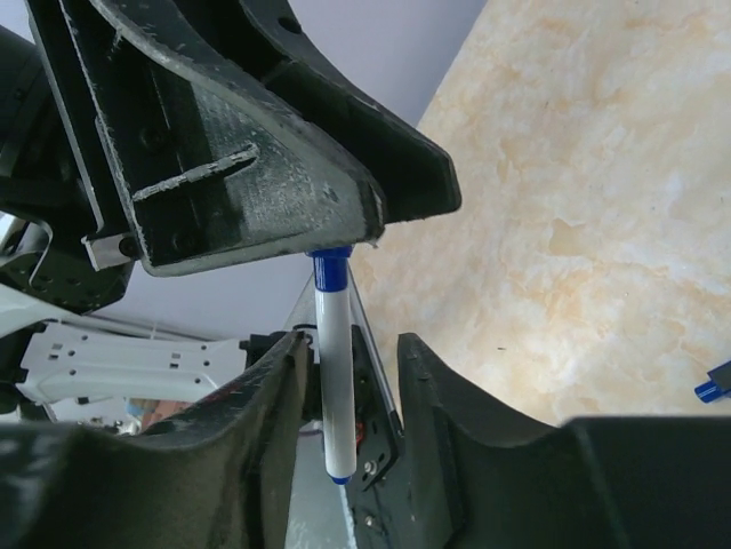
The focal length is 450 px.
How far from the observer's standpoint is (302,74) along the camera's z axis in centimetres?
11.7

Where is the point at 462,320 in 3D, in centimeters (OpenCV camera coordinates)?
(9.0, 3.9, 41.6)

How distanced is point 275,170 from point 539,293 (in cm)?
29.8

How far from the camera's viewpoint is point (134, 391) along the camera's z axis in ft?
1.379

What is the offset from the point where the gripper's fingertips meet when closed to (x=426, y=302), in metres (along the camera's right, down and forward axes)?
(0.068, 0.005, 0.325)

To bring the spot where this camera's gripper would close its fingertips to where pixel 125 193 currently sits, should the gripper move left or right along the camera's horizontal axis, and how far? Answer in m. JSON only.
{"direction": "left", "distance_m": 0.061}

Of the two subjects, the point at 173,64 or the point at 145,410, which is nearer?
the point at 173,64

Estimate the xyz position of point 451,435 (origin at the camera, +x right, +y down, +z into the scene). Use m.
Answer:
(0.014, 0.025, 0.071)

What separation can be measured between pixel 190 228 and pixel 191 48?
0.046 metres

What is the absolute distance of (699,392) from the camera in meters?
0.227

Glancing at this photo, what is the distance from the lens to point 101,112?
11.5 centimetres

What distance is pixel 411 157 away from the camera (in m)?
0.100

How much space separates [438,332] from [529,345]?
11.7 cm

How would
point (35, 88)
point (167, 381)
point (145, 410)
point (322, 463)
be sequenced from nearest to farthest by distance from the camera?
point (35, 88) → point (167, 381) → point (322, 463) → point (145, 410)

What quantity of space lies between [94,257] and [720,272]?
29.3cm

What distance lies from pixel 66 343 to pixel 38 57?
1.026 ft

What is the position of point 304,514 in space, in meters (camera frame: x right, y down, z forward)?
(-0.080, 0.309, 0.583)

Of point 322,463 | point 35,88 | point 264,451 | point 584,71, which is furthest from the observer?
point 322,463

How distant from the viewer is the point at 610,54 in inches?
13.57

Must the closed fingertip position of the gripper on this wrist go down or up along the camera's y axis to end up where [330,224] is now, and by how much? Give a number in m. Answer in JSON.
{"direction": "up", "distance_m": 0.030}

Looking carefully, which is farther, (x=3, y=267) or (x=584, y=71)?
(x=584, y=71)

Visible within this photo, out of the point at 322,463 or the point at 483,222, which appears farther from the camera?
the point at 322,463

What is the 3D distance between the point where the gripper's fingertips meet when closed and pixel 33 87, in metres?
0.160

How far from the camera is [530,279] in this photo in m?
0.357

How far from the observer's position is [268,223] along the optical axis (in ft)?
0.321

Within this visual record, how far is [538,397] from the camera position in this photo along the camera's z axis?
12.65 inches

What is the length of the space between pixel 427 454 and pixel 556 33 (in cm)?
43.8
